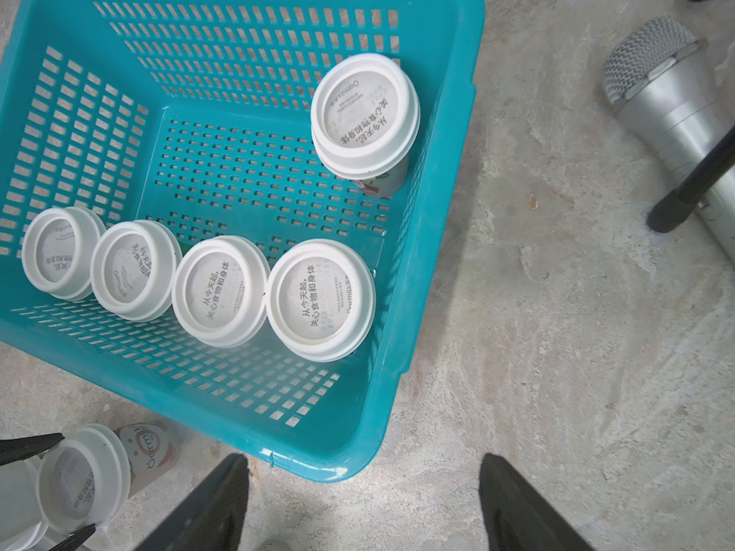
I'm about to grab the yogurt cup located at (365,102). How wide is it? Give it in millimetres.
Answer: 71 millimetres
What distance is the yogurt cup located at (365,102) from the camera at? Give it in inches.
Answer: 8.2 inches
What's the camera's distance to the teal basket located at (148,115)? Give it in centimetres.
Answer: 32.8 centimetres
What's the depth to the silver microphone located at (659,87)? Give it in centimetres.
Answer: 19.2 centimetres
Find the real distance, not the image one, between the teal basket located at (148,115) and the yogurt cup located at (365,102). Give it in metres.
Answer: 0.265 metres
